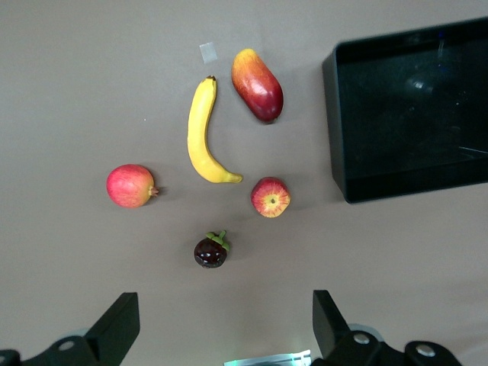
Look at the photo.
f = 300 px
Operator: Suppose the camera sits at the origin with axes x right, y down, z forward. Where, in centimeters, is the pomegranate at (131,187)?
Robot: (-19.2, 0.2, 49.4)
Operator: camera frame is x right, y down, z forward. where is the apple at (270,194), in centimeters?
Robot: (4.1, 1.4, 50.3)
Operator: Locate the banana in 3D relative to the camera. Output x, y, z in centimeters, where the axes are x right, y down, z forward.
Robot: (-6.8, -3.3, 52.3)
